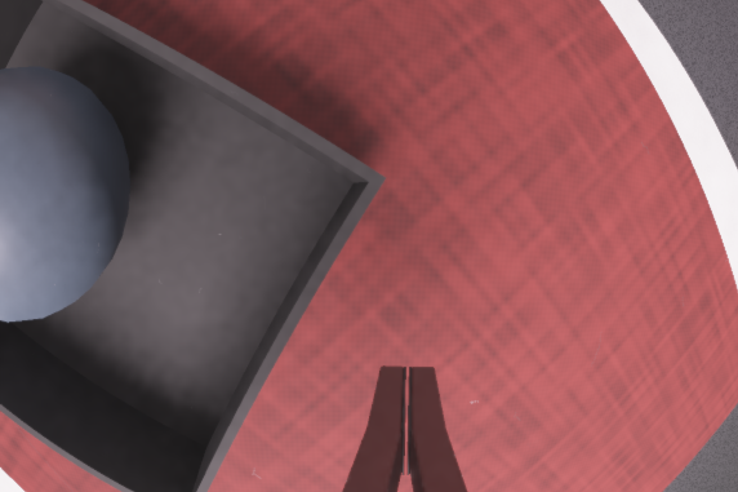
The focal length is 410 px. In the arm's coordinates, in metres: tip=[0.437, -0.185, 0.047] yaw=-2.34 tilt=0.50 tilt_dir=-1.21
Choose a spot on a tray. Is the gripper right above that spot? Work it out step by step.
Tray: pixel (176, 257)
Where the gripper would land: (380, 335)
Gap right in the picture ≈ -0.068 m
Gap up in the picture ≈ 0.030 m
Picture right, in the arm's axes = (cos(yaw), sin(yaw)) = (cos(-2.34), sin(-2.34)) = (-0.696, -0.718)
Picture up, in the arm's axes = (-sin(yaw), cos(yaw)) = (0.718, -0.696)
Move = gap right × picture right + gap up × picture up = -0.068 × (-0.696, -0.718) + 0.030 × (0.718, -0.696) = (0.069, 0.028) m
New position = tip + move = (0.437, -0.185) + (0.069, 0.028) = (0.506, -0.157) m
Length of the move = √(0.069² + 0.028²) = 0.074 m
Lined up (within 0.02 m)? 0.074 ≥ 0.02, so no
